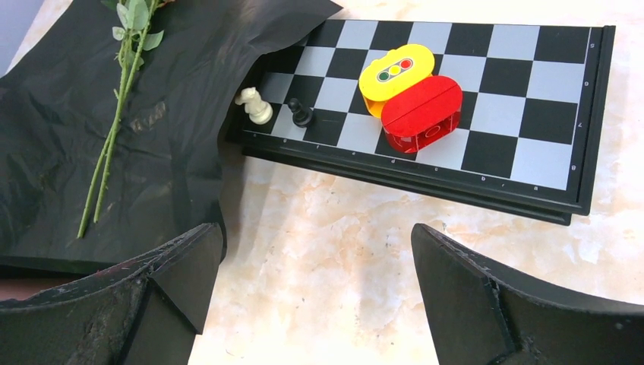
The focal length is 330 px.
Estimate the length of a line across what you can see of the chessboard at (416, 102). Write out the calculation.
True size ≈ 16.0 cm
Endpoints: (405, 189), (428, 23)
Size in the image = √((428 - 405)² + (189 - 23)²) = 168 px
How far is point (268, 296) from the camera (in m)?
0.32
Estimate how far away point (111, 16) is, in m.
0.55
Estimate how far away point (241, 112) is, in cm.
34.6
